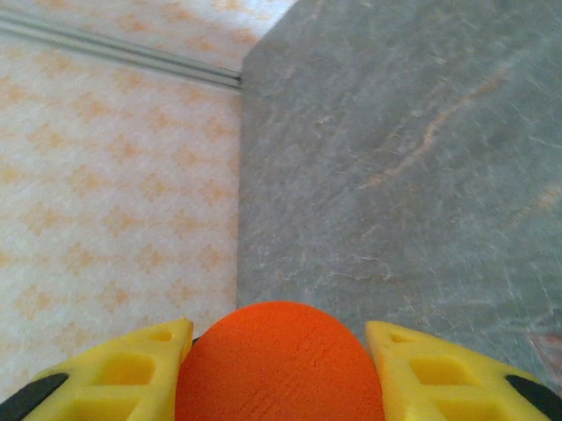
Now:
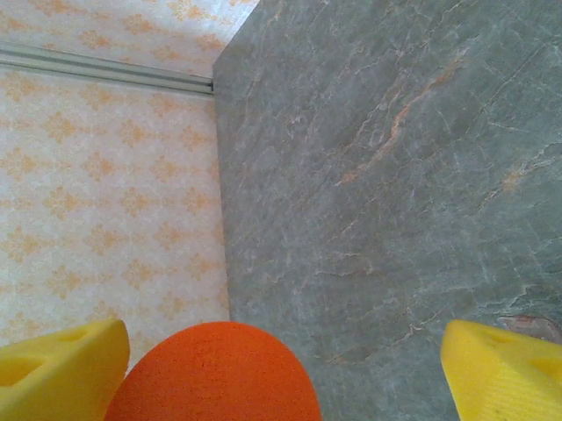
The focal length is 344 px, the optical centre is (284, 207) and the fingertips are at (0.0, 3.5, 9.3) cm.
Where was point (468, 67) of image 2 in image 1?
[512, 79]
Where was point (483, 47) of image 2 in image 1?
[531, 61]
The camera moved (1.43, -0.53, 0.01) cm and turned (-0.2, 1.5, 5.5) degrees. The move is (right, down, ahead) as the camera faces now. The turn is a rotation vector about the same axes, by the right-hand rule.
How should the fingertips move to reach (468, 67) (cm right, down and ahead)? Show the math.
In image 1: (512, 79)
Lens distortion: small
Corrected for the turn = (512, 79) rotated by (0.2, -1.5, -5.5) degrees = (487, 59)
Disparity in x = 487 − 468 = 19 px
Pixels from centre = 487 − 284 = 203 px
Depth = (focal length × move right − pixels from centre × move ahead) ÷ disparity = (344 × 1.43 − 203 × 0.01) ÷ 19 = (491.92 − 2.03) ÷ 19 = 489.89 ÷ 19 = 25.8 cm
Right of the camera ≈ 14.0 cm
Down from the camera ≈ -10.7 cm
From the fingertips = (right, down, depth) − fingertips = (14.0, -10.7, 25.8) − (0.0, 3.5, 9.3) = (14.0, -14.2, 16.5) cm
Is that point where the fingertips would close? no
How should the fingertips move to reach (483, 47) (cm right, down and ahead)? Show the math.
In image 1: (531, 61)
Lens distortion: small
Corrected for the turn = (531, 61) rotated by (0.2, -1.5, -5.5) degrees = (503, 40)
Disparity in x = 503 − 483 = 20 px
Pixels from centre = 503 − 284 = 219 px
Depth = (focal length × move right − pixels from centre × move ahead) ÷ disparity = (344 × 1.43 − 219 × 0.01) ÷ 20 = (491.92 − 2.19) ÷ 20 = 489.73 ÷ 20 = 24.5 cm
Right of the camera ≈ 14.3 cm
Down from the camera ≈ -11.5 cm
From the fingertips = (right, down, depth) − fingertips = (14.3, -11.5, 24.5) − (0.0, 3.5, 9.3) = (14.3, -15.0, 15.2) cm
Is that point where the fingertips would close? no
